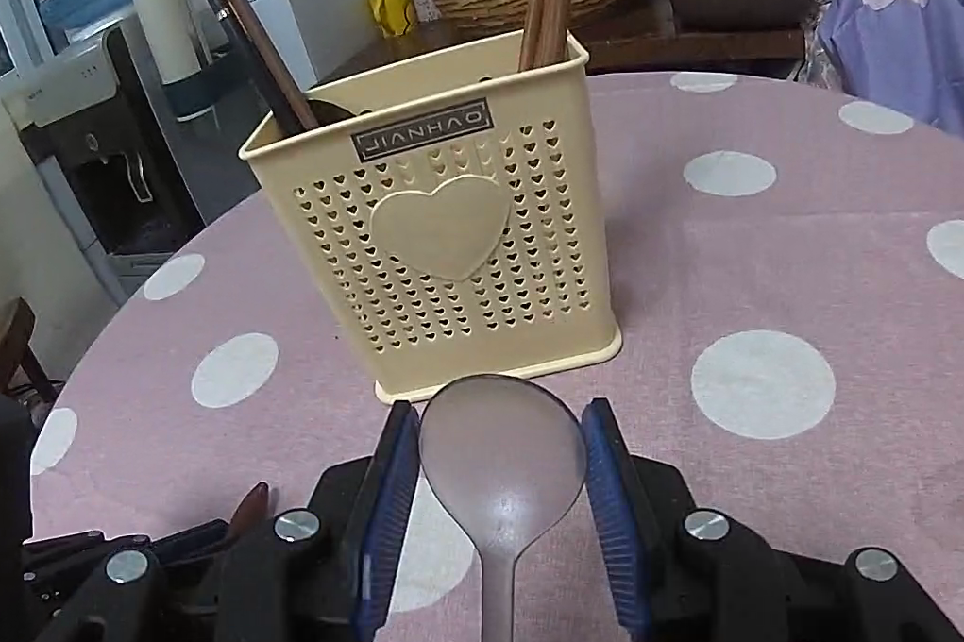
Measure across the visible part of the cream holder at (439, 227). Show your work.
Real size ≈ 12.9 cm
Edge pixels: (299, 252), (597, 188)
Size in the image = √((597 − 299)² + (252 − 188)²) = 305 px
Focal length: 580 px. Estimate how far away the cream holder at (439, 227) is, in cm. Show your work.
Depth = focal length × real size / size in the image = 580 × 12.9 / 305 = 24.5 cm
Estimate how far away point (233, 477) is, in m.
0.279
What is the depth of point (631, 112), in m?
0.527
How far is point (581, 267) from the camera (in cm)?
26.0
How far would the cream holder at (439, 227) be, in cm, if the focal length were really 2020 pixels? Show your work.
Depth = focal length × real size / size in the image = 2020 × 12.9 / 305 = 85.4 cm
